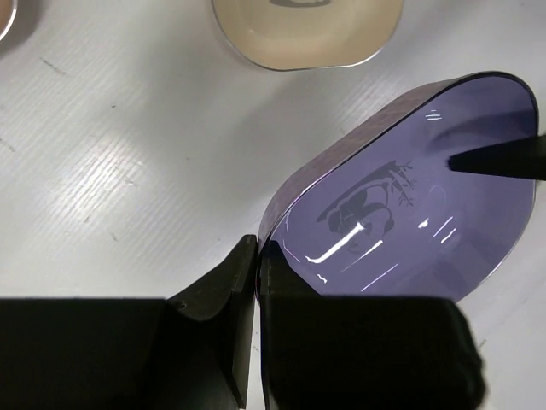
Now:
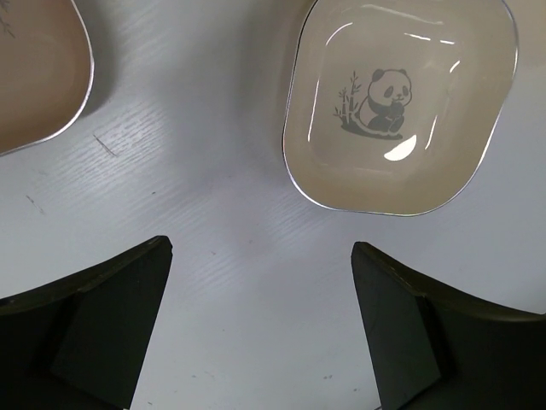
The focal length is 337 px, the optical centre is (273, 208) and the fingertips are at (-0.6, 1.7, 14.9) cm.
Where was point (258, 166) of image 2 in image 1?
[209, 57]
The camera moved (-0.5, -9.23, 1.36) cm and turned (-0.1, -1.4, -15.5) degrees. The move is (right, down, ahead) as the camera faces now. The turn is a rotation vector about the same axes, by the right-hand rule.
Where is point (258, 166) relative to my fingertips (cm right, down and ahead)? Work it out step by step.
In image 1: (209, 57)
Lens distortion: small
Corrected for the turn = (209, 57) rotated by (0.1, 1.4, 15.5) degrees = (260, 46)
Shift in y = 46 − 166 = -120 px
Pixels from centre = 46 − 208 = -162 px
Depth = (focal length × move down − pixels from centre × move ahead) / shift = (337 × (-9.23) − (-162) × 1.36) / (-120) = (-3110.51 − (-220.32)) / (-120) = -2890.19 / (-120) = 24.1 cm
Right of the camera = (x − centre x) × depth / focal length = (258 − 273) × 24.1 / 337 = -1.1 cm
Down from the camera = (y − centre y) × depth / focal length = (166 − 208) × 24.1 / 337 = -3.0 cm
Offset = (right, down, depth) − fingertips = (-1.1, -3.0, 24.1) − (-0.6, 1.7, 14.9) = (-0.5, -4.7, 9.2) cm
Would closing now pinch that exact spot? no
